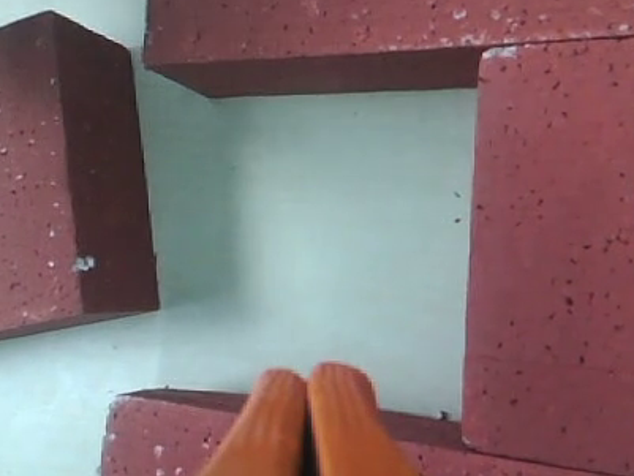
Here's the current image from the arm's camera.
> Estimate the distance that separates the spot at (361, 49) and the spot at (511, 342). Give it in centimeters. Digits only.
10.6
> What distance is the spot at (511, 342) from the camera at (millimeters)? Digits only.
221
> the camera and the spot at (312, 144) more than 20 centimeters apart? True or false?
True.
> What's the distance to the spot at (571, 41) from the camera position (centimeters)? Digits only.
22.4
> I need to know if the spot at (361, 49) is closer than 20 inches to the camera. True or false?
True.
